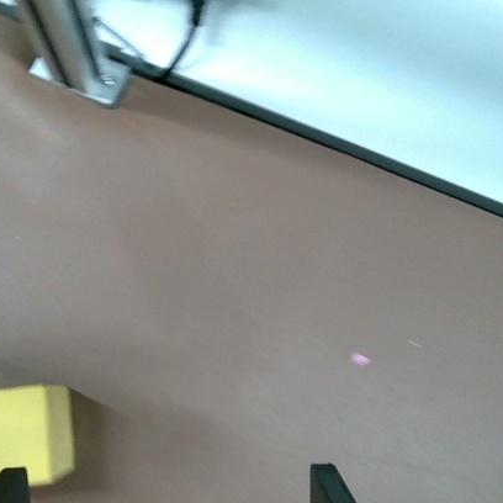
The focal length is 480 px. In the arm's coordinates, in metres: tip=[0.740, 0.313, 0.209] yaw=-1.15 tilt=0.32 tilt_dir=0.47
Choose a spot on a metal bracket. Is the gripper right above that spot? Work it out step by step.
Metal bracket: at (70, 56)
Going straight down, the gripper lands at: (191, 428)
Gap right in the picture ≈ -0.086 m
Gap up in the picture ≈ 0.280 m
Picture right, in the arm's axes = (cos(yaw), sin(yaw)) = (cos(-1.15), sin(-1.15)) = (0.408, -0.913)
Picture up, in the arm's axes = (-sin(yaw), cos(yaw)) = (0.913, 0.408)
Move = gap right · picture right + gap up · picture up = -0.086 · (0.408, -0.913) + 0.280 · (0.913, 0.408) = (0.221, 0.193) m
New position = tip + move = (0.740, 0.313) + (0.221, 0.193) = (0.961, 0.506) m
Length of the move = √(0.221² + 0.193²) = 0.293 m
Lined up (within 0.02 m)? 0.293 ≥ 0.02, so no
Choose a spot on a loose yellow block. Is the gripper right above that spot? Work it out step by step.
Loose yellow block: at (12, 435)
Going straight down, the gripper lands at: (191, 428)
Gap right in the picture ≈ -0.116 m
Gap up in the picture ≈ 0.002 m
Picture right, in the arm's axes = (cos(yaw), sin(yaw)) = (cos(-1.15), sin(-1.15)) = (0.408, -0.913)
Picture up, in the arm's axes = (-sin(yaw), cos(yaw)) = (0.913, 0.408)
Move = gap right · picture right + gap up · picture up = -0.116 · (0.408, -0.913) + 0.002 · (0.913, 0.408) = (-0.046, 0.107) m
New position = tip + move = (0.740, 0.313) + (-0.046, 0.107) = (0.694, 0.420) m
Length of the move = √((-0.046)² + 0.107²) = 0.116 m
Lined up (within 0.02 m)? 0.116 ≥ 0.02, so no
